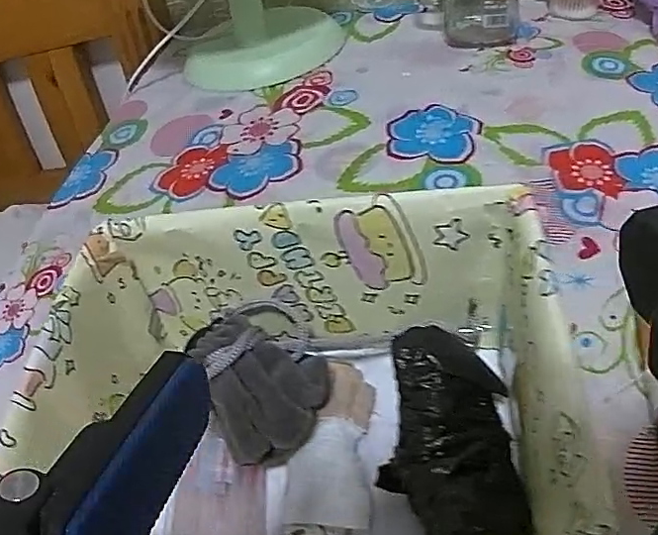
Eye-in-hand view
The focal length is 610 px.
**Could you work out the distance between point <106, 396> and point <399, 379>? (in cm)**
Approx. 12.6 cm

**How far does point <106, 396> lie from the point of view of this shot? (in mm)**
Approx. 250 mm

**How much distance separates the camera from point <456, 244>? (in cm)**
Approx. 24.9 cm

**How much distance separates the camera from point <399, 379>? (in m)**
Approx. 0.241 m

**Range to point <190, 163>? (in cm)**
Approx. 48.3 cm

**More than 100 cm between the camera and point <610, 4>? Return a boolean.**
False

